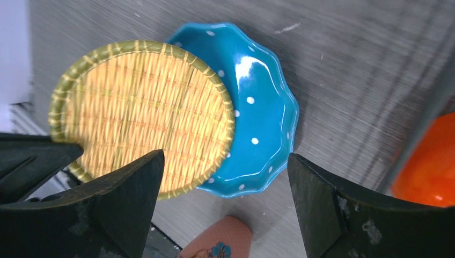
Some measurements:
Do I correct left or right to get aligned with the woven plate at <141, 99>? left
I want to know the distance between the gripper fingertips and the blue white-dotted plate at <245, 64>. about 4.7 in
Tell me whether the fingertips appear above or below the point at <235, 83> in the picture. below
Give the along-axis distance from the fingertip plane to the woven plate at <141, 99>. about 3.4 in
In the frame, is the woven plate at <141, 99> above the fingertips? yes
